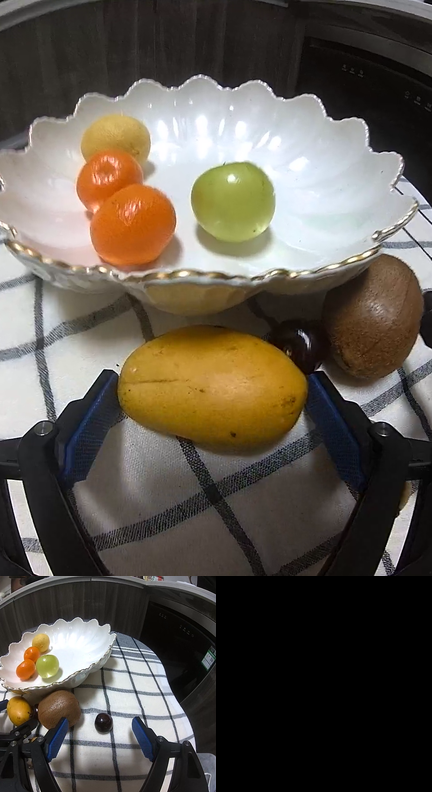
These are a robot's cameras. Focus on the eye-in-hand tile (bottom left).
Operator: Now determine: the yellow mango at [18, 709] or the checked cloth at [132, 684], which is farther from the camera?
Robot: the checked cloth
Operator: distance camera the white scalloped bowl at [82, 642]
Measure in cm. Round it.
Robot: 27cm
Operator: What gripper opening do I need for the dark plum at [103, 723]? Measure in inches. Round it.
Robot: 1in
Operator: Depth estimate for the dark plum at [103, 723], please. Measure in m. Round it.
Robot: 0.13m
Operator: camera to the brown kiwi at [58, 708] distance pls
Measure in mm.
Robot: 116mm
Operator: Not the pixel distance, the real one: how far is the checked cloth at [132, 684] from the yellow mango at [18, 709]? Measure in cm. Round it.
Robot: 21cm
